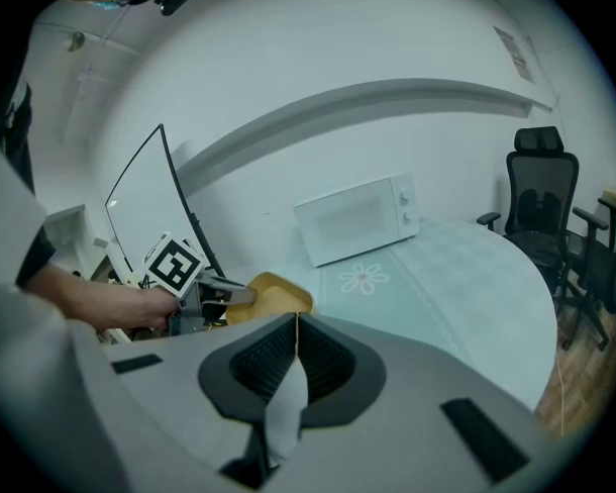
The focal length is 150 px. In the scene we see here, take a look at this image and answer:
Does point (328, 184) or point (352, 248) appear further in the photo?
point (328, 184)

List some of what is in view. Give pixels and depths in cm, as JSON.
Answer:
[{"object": "yellow container", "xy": [273, 294], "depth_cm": 29.2}]

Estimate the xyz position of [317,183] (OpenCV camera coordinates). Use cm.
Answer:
(5.7, -36.6, 84.2)

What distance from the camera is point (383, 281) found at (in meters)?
0.410

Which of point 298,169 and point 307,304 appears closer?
point 307,304

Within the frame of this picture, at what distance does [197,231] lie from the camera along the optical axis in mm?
710

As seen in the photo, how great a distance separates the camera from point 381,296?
36.3 centimetres

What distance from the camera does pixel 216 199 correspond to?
36.45 inches

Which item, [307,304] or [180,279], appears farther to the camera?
[307,304]

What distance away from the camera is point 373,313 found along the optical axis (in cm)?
32.6

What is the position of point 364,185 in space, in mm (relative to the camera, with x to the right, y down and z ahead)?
(189, -203, 473)

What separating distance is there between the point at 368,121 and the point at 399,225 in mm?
635

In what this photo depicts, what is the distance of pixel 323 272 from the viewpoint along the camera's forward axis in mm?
563

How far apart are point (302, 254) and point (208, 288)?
59.6 cm

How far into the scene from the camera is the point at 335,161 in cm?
78.4

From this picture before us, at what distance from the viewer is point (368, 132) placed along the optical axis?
702 mm

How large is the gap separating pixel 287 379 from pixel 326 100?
1093 millimetres

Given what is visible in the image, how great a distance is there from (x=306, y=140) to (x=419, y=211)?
0.810 meters
